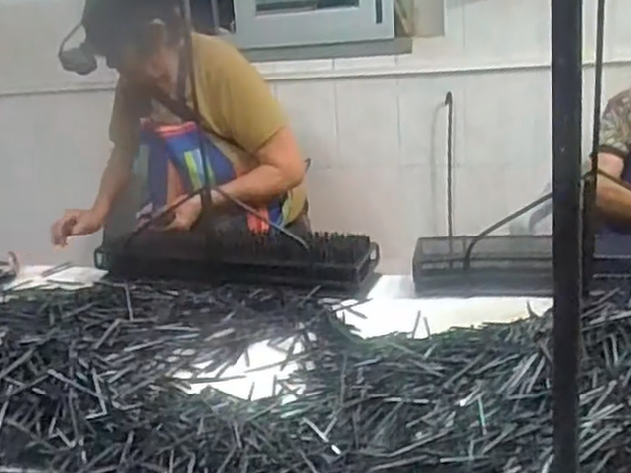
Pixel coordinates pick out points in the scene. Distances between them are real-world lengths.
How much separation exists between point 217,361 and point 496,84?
114.2 cm

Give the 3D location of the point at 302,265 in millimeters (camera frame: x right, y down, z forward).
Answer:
(-25, 57, 1423)

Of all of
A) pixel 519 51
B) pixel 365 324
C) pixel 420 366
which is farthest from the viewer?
pixel 519 51

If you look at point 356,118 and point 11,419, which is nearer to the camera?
point 11,419

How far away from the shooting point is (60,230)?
163.6 cm

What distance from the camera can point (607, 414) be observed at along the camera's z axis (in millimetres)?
846

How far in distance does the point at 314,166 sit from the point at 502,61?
63.0 cm

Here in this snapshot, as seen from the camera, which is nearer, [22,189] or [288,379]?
[288,379]

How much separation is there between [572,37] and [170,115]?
55.82 inches

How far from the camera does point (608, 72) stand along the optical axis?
145.4 cm

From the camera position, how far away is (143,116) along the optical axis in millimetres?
1610

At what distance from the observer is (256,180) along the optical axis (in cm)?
154.8

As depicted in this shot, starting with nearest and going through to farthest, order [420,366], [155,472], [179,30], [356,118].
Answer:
[155,472], [420,366], [179,30], [356,118]

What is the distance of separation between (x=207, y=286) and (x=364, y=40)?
92.8 centimetres

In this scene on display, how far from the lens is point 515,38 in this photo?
1843 millimetres

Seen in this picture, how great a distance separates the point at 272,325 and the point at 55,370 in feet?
1.617

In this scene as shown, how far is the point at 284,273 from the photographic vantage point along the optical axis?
1419 millimetres

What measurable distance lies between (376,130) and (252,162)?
1.975ft

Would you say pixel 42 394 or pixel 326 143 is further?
pixel 326 143

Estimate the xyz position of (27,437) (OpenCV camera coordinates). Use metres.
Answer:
(-0.314, 0.220, 0.791)

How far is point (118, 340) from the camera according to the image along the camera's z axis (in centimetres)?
121.8

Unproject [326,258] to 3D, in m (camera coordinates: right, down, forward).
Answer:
(0.021, 0.043, 1.403)

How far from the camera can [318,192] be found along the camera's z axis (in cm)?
220.8
